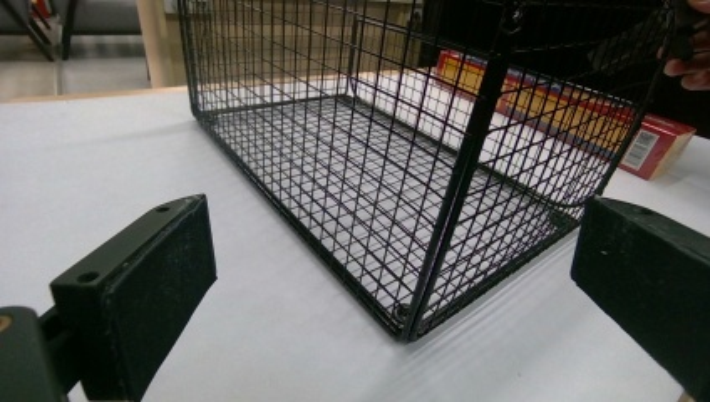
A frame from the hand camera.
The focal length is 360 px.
**Question:** Can you tell me whether the spot at pixel 166,104 or the spot at pixel 216,185 is closer to the camera?
**Answer:** spot at pixel 216,185

**Question:** how far away is the spot at pixel 32,87 from the camera in this shot
In centimetres, please. Leave out the unit.
**Answer:** 173.3

**Question:** Please verify whether the lens is less than 30 cm from the spot at pixel 29,290. (yes/no)
**Answer:** yes

**Question:** Could you work out the distance between the spot at pixel 99,154 and the spot at pixel 166,104 (centimetres)? Leave out the unit.
**Answer:** 12.7

**Question:** Depth check: which is nearer the camera, the spot at pixel 546,253 or the spot at pixel 99,154?
**Answer:** spot at pixel 546,253

**Question:** Find the depth of the spot at pixel 429,267. In centimetres, please. Leave out the unit.
**Answer:** 16.2

